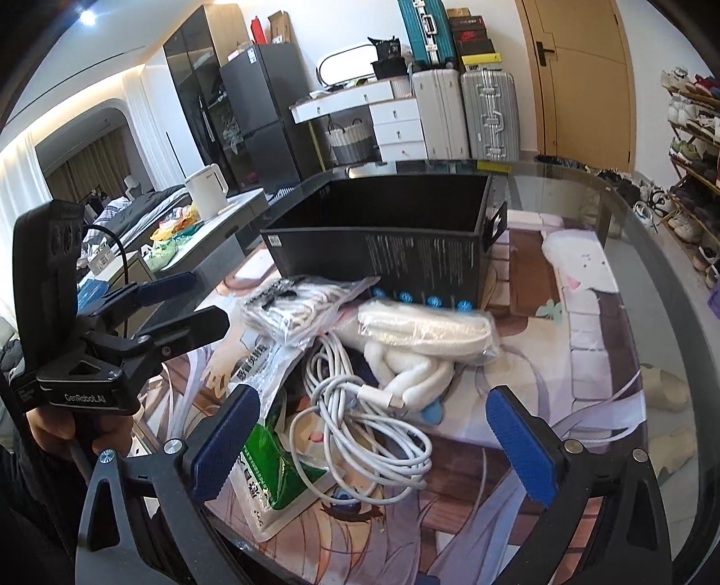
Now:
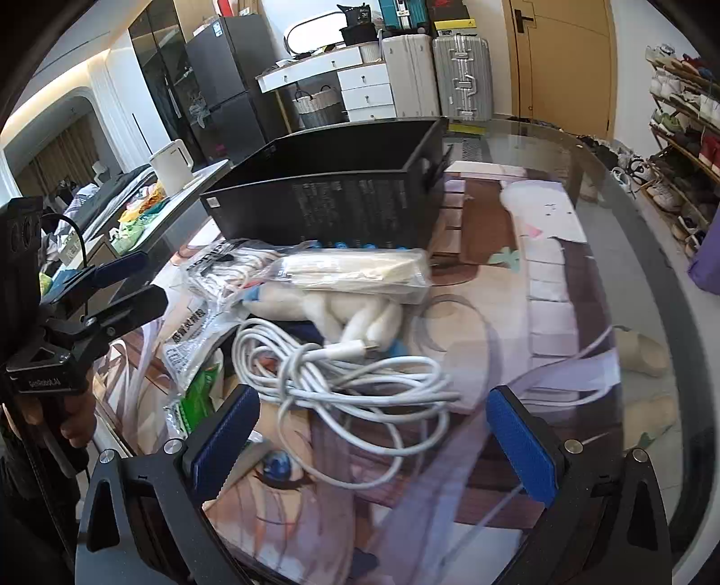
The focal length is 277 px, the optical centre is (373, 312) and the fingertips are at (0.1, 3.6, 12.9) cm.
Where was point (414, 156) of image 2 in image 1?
[480, 218]
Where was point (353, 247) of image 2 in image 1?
[419, 299]
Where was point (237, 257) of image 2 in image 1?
[300, 292]
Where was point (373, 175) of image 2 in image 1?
[447, 236]
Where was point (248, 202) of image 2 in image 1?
[311, 243]
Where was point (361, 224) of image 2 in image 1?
[428, 277]
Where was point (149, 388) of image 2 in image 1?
[198, 417]
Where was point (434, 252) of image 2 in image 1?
[488, 304]
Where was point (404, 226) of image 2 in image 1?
[468, 282]
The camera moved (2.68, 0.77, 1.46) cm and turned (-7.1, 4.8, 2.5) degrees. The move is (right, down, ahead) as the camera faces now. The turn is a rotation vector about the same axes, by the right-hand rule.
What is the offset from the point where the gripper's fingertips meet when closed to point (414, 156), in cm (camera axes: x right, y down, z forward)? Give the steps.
Match in image 1: (480, 218)
Lens distortion: too large to triangulate
Depth ≈ 13.3 cm
Right of the camera ≈ 2.2 cm
Down from the camera ≈ -8.5 cm
Offset = (right, down, depth) - fingertips = (2.2, -8.5, 13.3) - (0.1, 3.6, 12.9) = (2.1, -12.1, 0.4) cm
Between the fingers? no
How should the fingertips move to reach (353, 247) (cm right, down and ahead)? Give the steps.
Match in image 1: (419, 299)
Lens distortion: small
Corrected for the turn = (419, 299) rotated by (7.1, -4.8, -2.5) degrees = (395, 263)
Shift in x = 395 - 353 = 42 px
Pixels from centre = 395 - 373 = 22 px
Depth = (focal length · move right - pixels from centre · move ahead) / shift = (277 · 2.68 - 22 · 1.46) / 42 = (742.36 - 32.12) / 42 = 710.24 / 42 = 16.9 cm
Right of the camera ≈ -1.3 cm
Down from the camera ≈ -4.1 cm
Offset = (right, down, depth) - fingertips = (-1.3, -4.1, 16.9) - (0.1, 3.6, 12.9) = (-1.4, -7.7, 4.0) cm
Between the fingers? no
